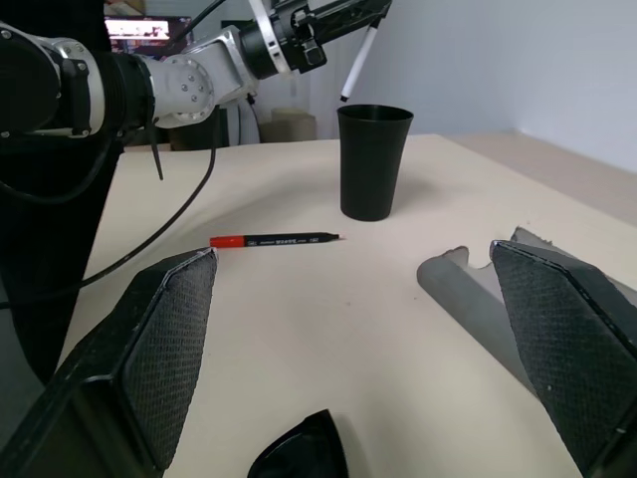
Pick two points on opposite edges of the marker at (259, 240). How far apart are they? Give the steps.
Real size ≈ 12.8 cm
Endpoints: (210, 242), (339, 237)
Size in pixels = √((339 − 210)² + (242 − 237)²) = 129 px
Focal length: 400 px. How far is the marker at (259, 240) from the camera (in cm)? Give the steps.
Distance = focal length × real size / size in pixels = 400 × 12.8 / 129 = 39.7 cm
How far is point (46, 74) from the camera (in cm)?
23.2
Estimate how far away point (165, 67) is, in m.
0.319
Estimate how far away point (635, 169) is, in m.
0.626
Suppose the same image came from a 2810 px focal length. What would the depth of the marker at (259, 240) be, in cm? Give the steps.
Distance = focal length × real size / size in pixels = 2810 × 12.8 / 129 = 278.8 cm
